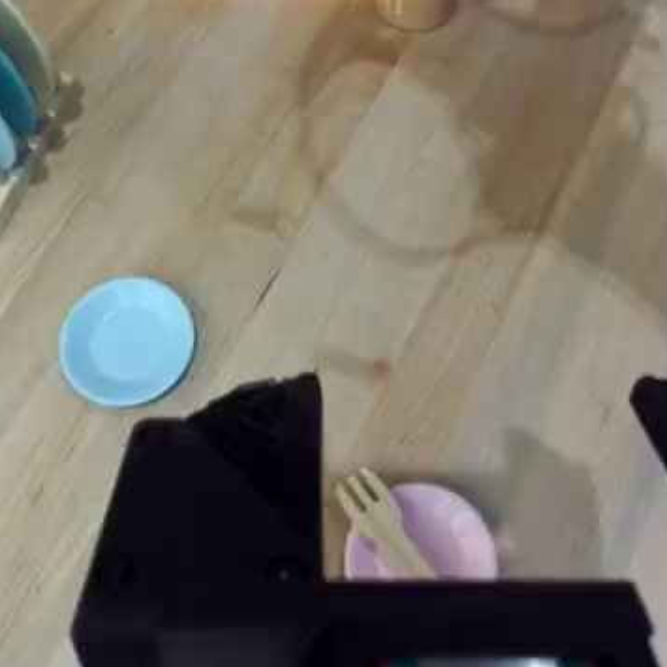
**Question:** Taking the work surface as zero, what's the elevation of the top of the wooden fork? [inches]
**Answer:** 0.7

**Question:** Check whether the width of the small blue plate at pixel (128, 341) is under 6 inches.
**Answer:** Yes

